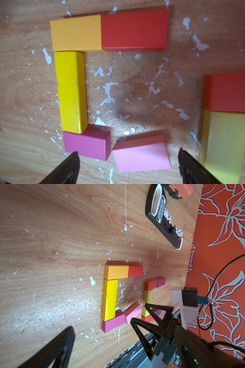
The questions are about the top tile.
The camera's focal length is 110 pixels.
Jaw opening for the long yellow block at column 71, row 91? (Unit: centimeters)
3.3 cm
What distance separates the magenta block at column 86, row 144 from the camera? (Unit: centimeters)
13.4 cm
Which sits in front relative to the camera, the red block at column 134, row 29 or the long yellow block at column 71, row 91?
the red block
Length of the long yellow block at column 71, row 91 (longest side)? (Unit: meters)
0.090 m
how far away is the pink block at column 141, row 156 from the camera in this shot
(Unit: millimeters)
120 mm
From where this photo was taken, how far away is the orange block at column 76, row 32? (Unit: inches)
4.4 in
